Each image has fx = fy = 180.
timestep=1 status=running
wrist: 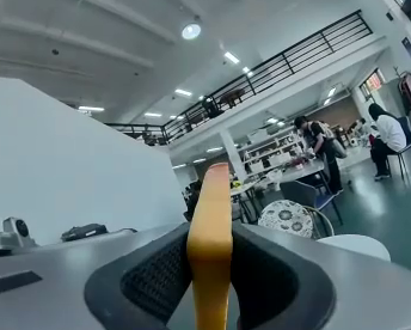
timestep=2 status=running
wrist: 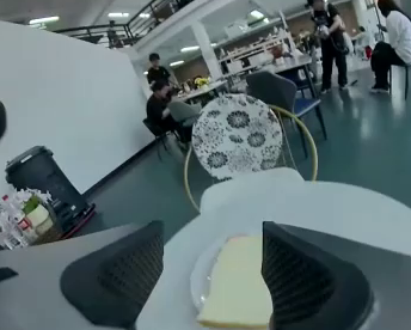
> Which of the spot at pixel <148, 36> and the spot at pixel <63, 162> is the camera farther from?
spot at pixel <148, 36>
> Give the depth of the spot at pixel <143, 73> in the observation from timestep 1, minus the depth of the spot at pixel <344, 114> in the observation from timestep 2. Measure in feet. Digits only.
14.8
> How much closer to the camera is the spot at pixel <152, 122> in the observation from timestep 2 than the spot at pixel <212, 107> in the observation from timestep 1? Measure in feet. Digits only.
10.2
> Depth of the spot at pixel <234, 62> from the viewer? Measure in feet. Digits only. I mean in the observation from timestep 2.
13.2
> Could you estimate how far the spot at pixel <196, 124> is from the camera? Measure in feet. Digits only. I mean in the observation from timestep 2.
2.6
